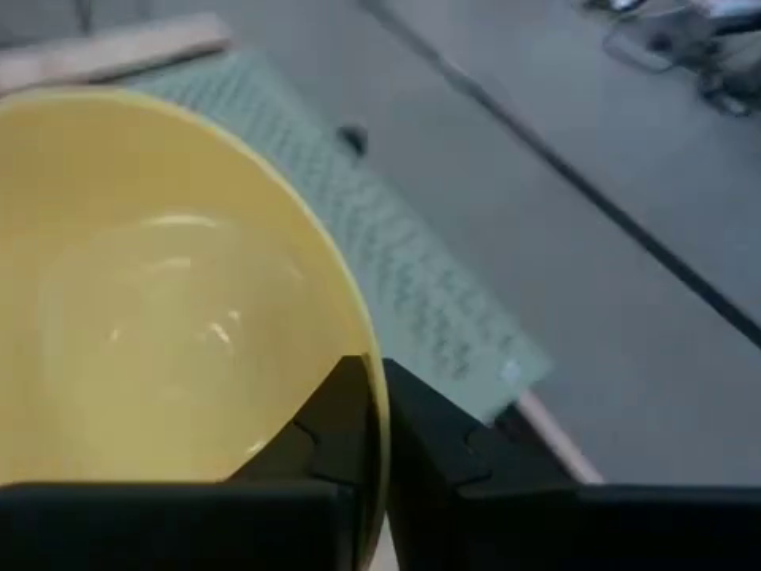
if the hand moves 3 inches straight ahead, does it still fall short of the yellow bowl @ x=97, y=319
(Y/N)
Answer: N.
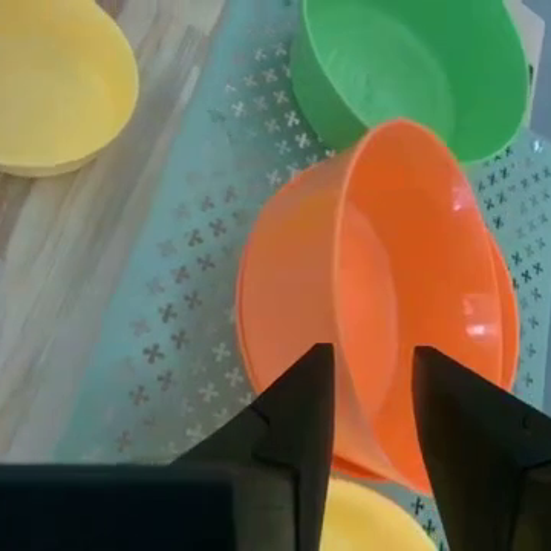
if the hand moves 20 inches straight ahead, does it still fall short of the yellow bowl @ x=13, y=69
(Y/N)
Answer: N.
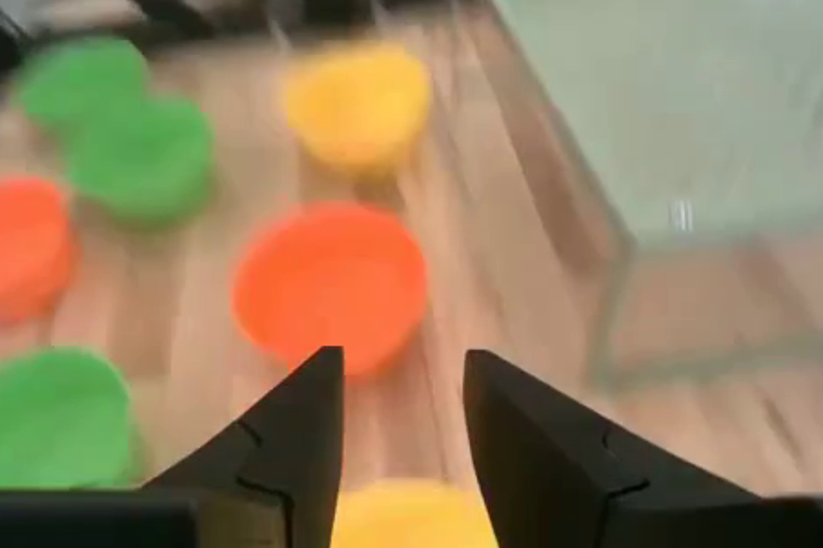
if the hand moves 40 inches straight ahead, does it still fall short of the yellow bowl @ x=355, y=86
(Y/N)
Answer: N.
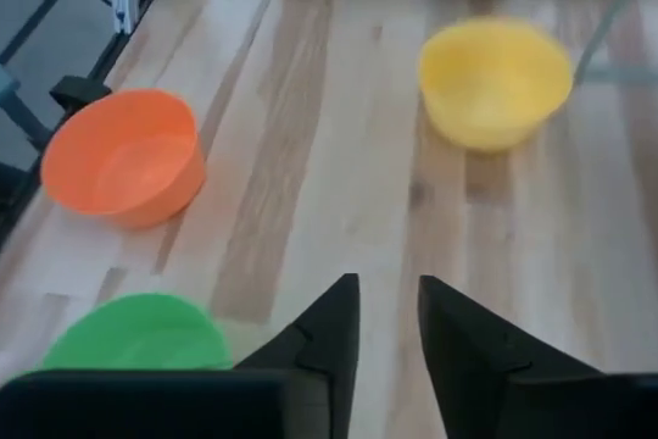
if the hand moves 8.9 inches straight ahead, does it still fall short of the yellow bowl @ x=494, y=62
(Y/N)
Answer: Y.
